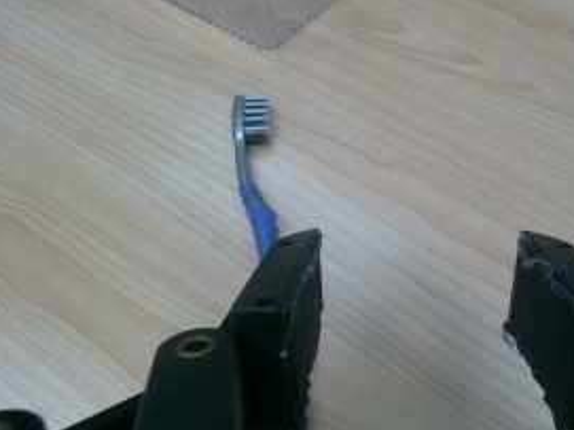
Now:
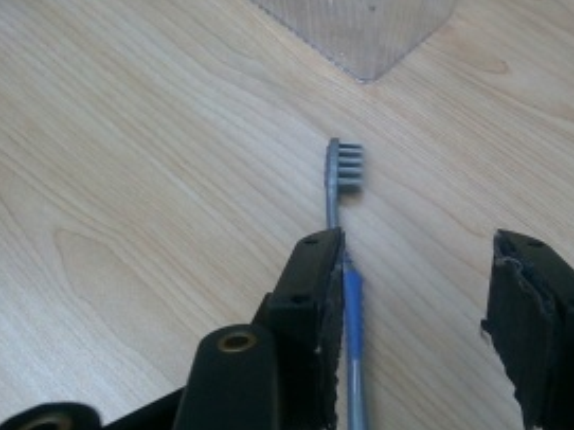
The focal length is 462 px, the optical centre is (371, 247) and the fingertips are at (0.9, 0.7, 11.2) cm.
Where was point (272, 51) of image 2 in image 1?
[177, 34]
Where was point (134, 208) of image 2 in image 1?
[42, 180]
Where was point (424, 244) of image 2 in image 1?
[336, 181]
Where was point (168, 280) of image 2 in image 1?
[79, 241]
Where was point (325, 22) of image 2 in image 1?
[227, 5]
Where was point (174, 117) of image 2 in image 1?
[82, 97]
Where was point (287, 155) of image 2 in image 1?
[196, 119]
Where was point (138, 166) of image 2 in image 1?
[46, 143]
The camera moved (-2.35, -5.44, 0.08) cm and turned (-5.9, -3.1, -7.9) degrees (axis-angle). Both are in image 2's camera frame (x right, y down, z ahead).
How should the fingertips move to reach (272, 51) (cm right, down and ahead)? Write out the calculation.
Same point in image 1: (177, 34)
Lens distortion: small
With the camera's turn undone = (177, 34) rotated by (5.9, 3.1, 7.9) degrees = (231, -46)
Parallax in y = -46 - 51 = -97 px
Pixels from centre = -46 - 247 = -293 px
Depth = (focal length × move down - pixels from centre × move ahead) / parallax = (462 × (-5.44) - (-293) × 0.08) / (-97) = (-2513.28 - (-23.44)) / (-97) = -2489.84 / (-97) = 25.7 cm
Right of the camera = (x - centre x) × depth / focal length = (272 - 371) × 25.7 / 462 = -5.5 cm
Down from the camera = (y - centre y) × depth / focal length = (51 - 247) × 25.7 / 462 = -10.9 cm
From the fingertips = (right, down, depth) - fingertips = (-5.5, -10.9, 25.7) - (0.9, 0.7, 11.2) = (-6.4, -11.6, 14.5) cm
Would the fingertips close on that exact spot? no
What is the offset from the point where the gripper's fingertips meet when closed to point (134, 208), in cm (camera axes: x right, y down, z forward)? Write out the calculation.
Same point in image 1: (42, 180)
Lens distortion: small
With the camera's turn undone = (42, 180) rotated by (5.9, 3.1, 7.9) degrees = (86, 91)
Parallax in y = 91 - 208 = -117 px
Pixels from centre = 91 - 247 = -156 px
Depth = (focal length × move down - pixels from centre × move ahead) / parallax = (462 × (-5.44) - (-156) × 0.08) / (-117) = (-2513.28 - (-12.48)) / (-117) = -2500.8 / (-117) = 21.4 cm
Right of the camera = (x - centre x) × depth / focal length = (134 - 371) × 21.4 / 462 = -11.0 cm
Down from the camera = (y - centre y) × depth / focal length = (208 - 247) × 21.4 / 462 = -1.8 cm
From the fingertips = (right, down, depth) - fingertips = (-11.0, -1.8, 21.4) - (0.9, 0.7, 11.2) = (-11.9, -2.5, 10.2) cm
Would the fingertips close on that exact spot? no
